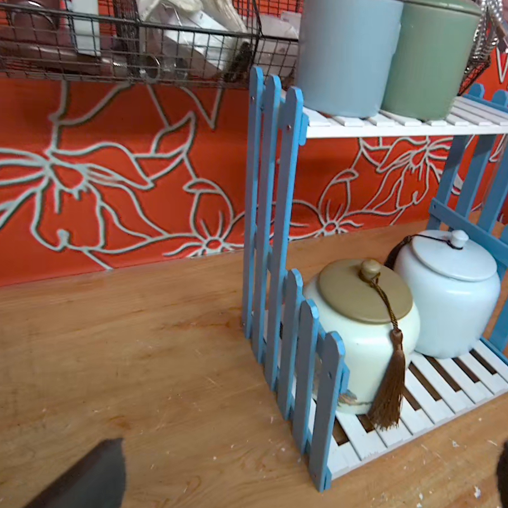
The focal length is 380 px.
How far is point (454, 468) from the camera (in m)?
0.368
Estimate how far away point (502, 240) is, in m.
0.459
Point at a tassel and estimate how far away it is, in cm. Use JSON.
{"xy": [384, 413], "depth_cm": 35.8}
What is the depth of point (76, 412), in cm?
35.9
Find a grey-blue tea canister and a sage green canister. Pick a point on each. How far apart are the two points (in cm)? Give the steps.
Grey-blue tea canister: pixel (351, 22), depth ≈ 26.3 cm
Sage green canister: pixel (440, 15), depth ≈ 29.1 cm
Offset in the image plane ≈ 7.5 cm
Depth offset = 29.1 - 26.3 = 2.8 cm
Total distance = sqrt(offset in the image plane^2 + depth offset^2) = sqrt(7.5^2 + 2.8^2) = 8.0 cm
